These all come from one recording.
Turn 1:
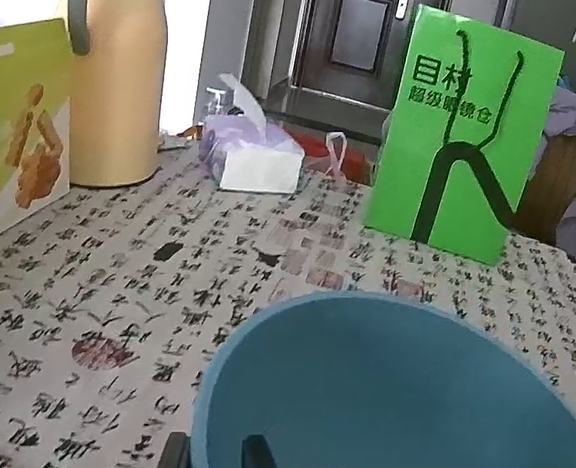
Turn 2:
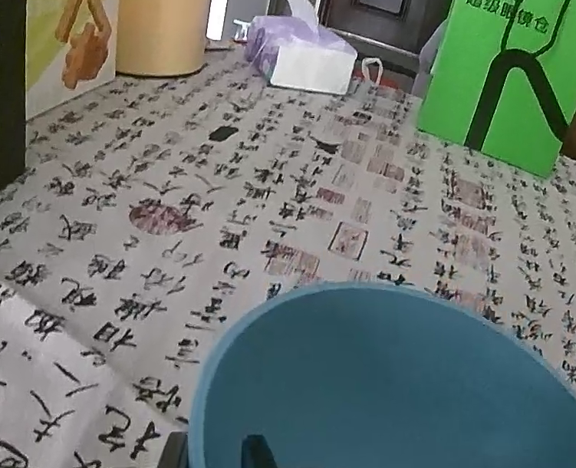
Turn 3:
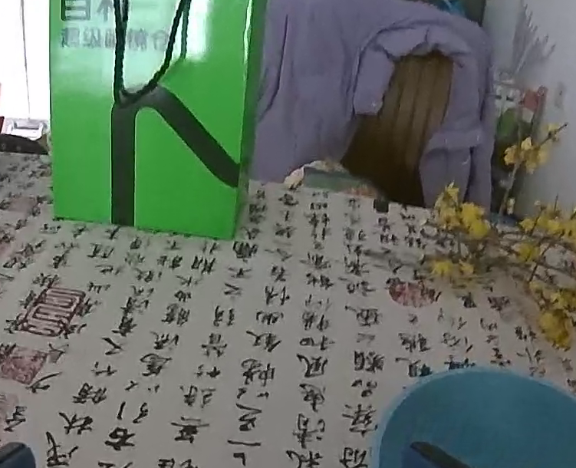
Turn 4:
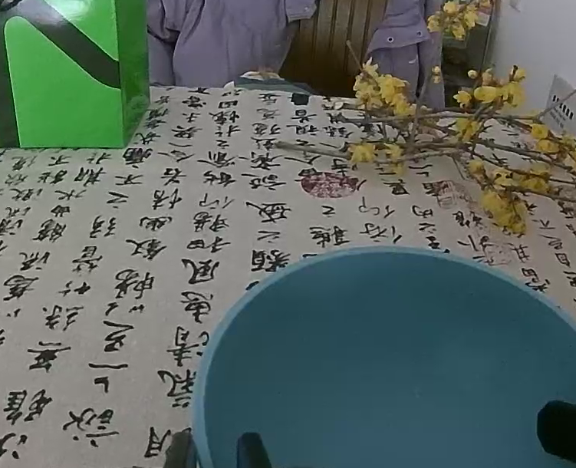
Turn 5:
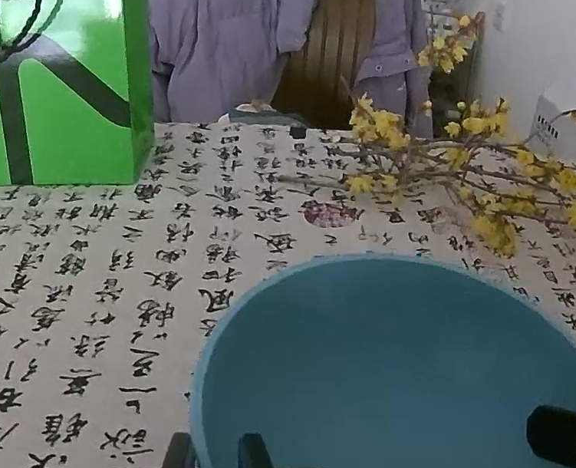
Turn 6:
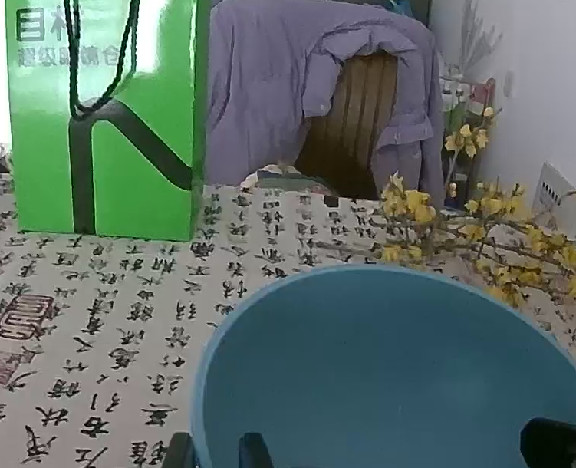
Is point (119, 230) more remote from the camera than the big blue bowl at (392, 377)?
yes
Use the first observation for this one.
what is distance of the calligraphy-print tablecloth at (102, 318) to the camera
~45.5 centimeters
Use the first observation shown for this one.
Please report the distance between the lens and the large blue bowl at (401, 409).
~22.4 centimeters
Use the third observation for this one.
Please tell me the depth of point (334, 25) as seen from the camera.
~113.9 centimeters
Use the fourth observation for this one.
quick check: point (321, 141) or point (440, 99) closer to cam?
point (321, 141)
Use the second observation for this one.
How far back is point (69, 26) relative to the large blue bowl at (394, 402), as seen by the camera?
~28.2 centimeters
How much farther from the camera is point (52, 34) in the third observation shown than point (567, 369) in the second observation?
9.5 centimeters
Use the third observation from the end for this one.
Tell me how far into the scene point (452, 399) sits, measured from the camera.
~23.9 centimeters
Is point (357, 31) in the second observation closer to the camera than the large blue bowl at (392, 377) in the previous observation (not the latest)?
no
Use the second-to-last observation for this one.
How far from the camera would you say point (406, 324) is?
~24.3 centimeters
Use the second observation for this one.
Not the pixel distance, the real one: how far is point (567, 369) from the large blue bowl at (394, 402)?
~21.4 centimeters
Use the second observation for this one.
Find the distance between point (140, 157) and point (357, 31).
~502.8 centimeters
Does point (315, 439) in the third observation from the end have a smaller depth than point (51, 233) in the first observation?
yes
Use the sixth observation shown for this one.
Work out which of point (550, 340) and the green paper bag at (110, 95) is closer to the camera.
point (550, 340)
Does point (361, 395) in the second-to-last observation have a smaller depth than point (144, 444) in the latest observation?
yes
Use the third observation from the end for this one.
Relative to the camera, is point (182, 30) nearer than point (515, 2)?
yes
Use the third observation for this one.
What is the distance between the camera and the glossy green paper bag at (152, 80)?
~47.4 centimeters
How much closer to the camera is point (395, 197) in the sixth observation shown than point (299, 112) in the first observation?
395.4 centimeters
